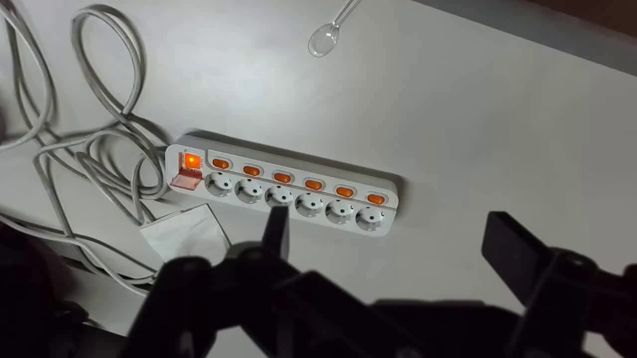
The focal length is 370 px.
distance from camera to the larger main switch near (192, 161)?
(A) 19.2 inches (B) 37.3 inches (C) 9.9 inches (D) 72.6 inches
(A)
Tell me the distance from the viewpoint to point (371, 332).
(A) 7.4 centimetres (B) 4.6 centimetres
(A)
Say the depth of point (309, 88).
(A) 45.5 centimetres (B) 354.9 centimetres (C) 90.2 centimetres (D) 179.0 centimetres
(A)
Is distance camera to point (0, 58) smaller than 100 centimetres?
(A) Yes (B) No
(A)
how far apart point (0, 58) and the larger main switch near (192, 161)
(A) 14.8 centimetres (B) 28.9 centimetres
(B)
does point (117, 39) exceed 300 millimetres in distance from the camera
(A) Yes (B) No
(A)
